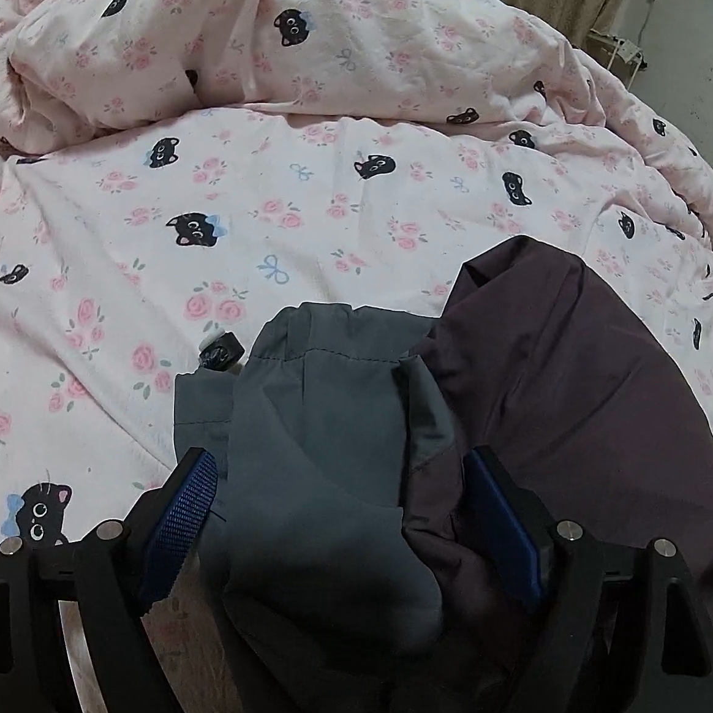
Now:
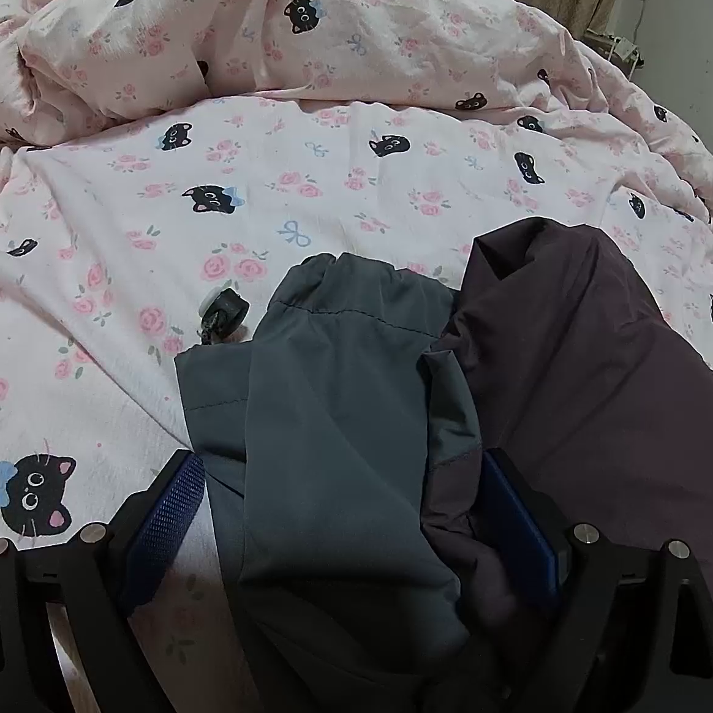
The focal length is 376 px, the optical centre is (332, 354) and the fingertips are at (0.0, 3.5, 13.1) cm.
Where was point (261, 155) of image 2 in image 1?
[246, 177]
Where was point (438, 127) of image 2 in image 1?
[426, 146]
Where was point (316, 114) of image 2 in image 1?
[304, 130]
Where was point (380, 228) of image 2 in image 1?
[356, 266]
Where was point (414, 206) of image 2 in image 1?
[392, 237]
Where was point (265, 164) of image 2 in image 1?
[249, 188]
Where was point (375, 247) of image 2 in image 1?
[348, 287]
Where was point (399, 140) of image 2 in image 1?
[385, 160]
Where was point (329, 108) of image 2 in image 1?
[317, 123]
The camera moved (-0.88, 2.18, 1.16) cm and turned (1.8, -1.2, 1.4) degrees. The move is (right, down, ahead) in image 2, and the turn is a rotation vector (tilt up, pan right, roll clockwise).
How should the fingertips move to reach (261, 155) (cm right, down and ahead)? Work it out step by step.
In image 1: (246, 177)
Lens distortion: too large to triangulate
Depth ~ 22.6 cm
Right of the camera ~ -4.8 cm
Down from the camera ~ -13.5 cm
Offset = (right, down, depth) - fingertips = (-4.8, -13.5, 22.6) - (0.0, 3.5, 13.1) = (-4.8, -17.0, 9.5) cm
Between the fingers? no
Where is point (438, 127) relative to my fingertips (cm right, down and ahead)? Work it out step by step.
In image 1: (426, 146)
Lens distortion: too large to triangulate
Depth ~ 25.6 cm
Right of the camera ~ 8.6 cm
Down from the camera ~ -18.5 cm
Offset = (right, down, depth) - fingertips = (8.6, -18.5, 25.6) - (0.0, 3.5, 13.1) = (8.6, -22.0, 12.5) cm
Between the fingers? no
